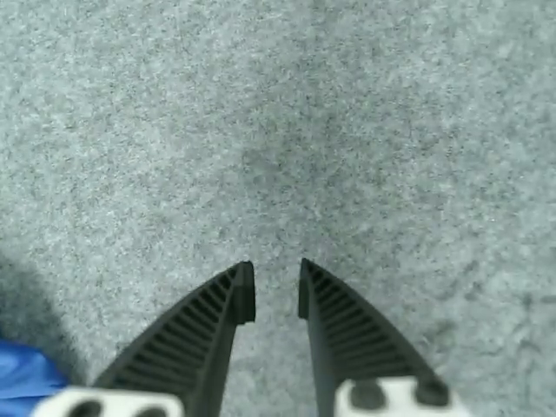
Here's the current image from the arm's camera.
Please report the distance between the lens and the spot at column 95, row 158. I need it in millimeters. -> About 211 mm.
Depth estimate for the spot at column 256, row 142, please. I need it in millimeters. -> I'd estimate 206 mm.
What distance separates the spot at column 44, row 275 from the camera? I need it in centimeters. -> The depth is 20.8 cm.
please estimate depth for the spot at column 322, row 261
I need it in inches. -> Roughly 7.8 in.
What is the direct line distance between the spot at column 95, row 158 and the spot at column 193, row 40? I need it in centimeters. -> Around 8.2 cm.
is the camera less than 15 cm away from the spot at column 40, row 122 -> no
